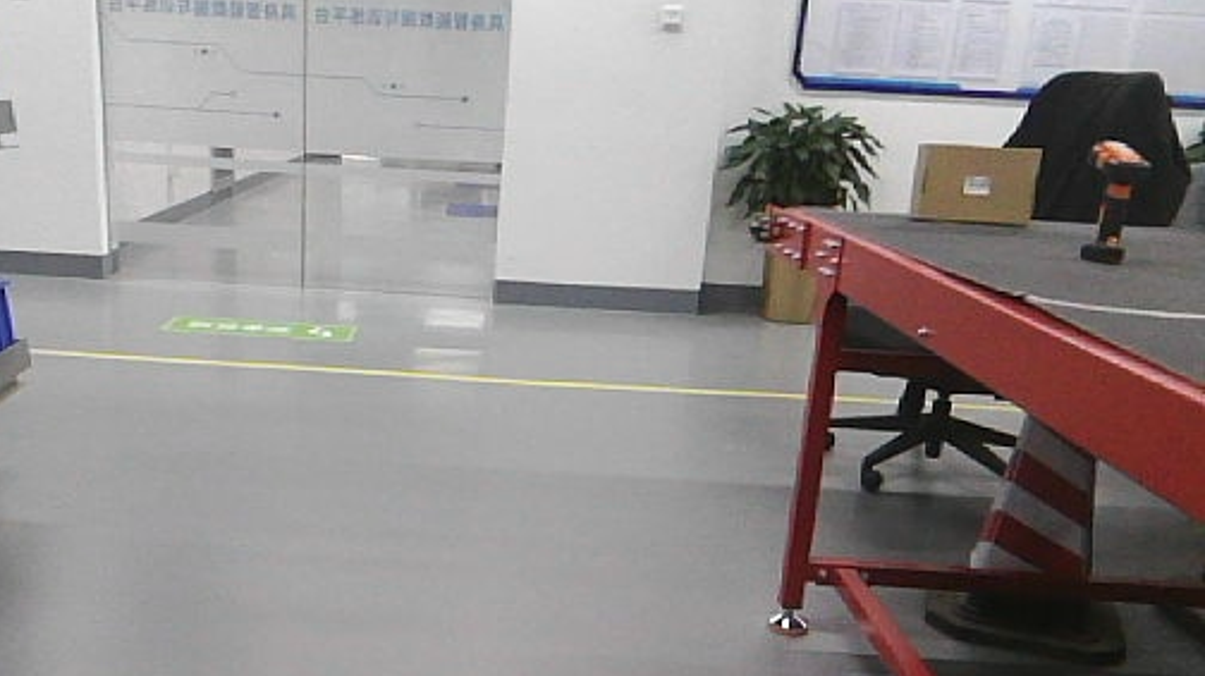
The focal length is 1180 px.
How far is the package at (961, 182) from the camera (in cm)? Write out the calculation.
True size ~ 24.7 cm
Edges: (913, 180), (1035, 187)
Apparent size = sqrt((1035 - 913)**2 + (187 - 180)**2) = 122 px
Depth = focal length * true size / apparent size = 1180 * 24.7 / 122 = 238.9 cm
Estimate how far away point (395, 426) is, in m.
3.498
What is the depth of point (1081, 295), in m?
1.552
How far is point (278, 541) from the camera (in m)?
2.625
